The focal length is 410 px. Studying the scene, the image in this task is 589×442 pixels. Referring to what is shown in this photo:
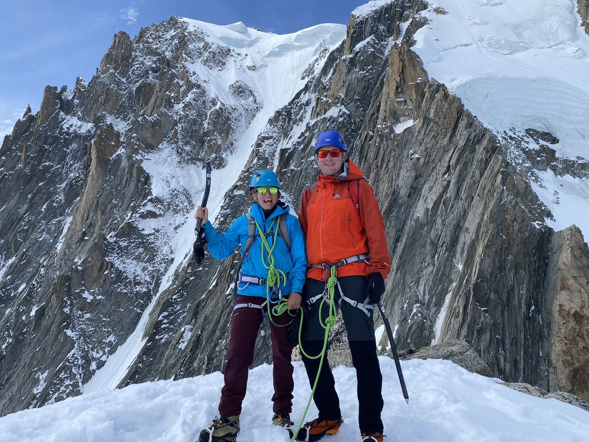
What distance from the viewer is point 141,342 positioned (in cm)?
5575

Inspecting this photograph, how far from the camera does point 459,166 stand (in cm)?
2620

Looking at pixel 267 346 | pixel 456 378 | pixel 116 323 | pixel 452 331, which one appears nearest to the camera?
pixel 456 378

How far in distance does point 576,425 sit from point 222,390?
4130 millimetres

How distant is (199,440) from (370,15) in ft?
195

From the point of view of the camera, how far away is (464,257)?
881 inches

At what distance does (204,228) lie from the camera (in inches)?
199

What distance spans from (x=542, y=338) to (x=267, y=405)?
1685 cm

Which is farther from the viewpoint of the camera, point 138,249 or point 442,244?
point 138,249

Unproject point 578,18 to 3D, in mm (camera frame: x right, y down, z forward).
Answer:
(26432, -18850, 37264)

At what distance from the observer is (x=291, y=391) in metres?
4.77

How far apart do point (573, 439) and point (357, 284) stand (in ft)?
9.10

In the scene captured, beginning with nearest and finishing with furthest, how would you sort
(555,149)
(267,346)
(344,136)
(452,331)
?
1. (452,331)
2. (555,149)
3. (267,346)
4. (344,136)

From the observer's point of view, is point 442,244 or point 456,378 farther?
point 442,244

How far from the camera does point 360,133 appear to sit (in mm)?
44123

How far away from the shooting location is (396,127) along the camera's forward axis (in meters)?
35.1

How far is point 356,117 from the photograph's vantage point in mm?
49453

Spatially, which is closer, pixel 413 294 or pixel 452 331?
pixel 452 331

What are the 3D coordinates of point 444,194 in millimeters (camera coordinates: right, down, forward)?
(10091, -1789, 26984)

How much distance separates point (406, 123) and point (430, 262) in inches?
552

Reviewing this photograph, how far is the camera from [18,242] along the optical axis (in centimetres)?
7750

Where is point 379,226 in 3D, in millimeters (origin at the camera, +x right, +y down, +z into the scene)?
(963, 56, 4567)

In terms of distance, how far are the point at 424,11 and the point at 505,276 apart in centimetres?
3949
